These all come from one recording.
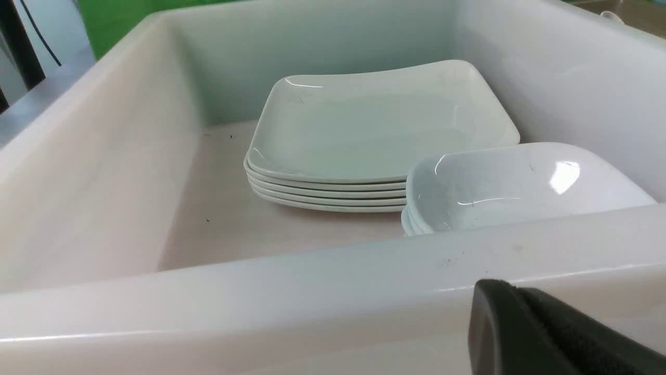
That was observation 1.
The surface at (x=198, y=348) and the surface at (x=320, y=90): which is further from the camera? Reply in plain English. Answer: The surface at (x=320, y=90) is further away.
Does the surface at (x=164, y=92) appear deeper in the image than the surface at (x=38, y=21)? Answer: No
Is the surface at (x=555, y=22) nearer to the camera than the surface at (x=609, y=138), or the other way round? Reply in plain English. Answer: It's the surface at (x=609, y=138).
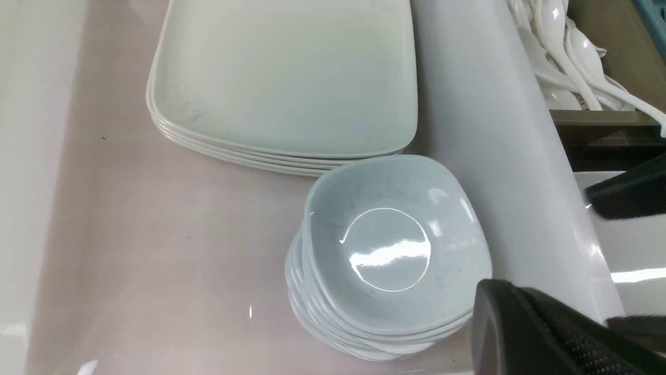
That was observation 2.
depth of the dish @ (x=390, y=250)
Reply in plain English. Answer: Approximately 353 millimeters.
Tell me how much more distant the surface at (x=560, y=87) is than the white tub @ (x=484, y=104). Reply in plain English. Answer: My estimate is 105 millimeters.
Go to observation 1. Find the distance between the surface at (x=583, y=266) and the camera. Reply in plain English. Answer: About 154 millimeters.
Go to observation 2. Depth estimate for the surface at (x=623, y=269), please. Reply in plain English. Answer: Somewhere near 463 millimeters.
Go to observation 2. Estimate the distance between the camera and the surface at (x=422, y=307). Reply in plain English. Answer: It's roughly 329 millimeters from the lens.
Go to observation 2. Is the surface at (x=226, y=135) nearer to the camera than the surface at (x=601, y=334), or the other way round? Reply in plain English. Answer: The surface at (x=601, y=334) is closest.
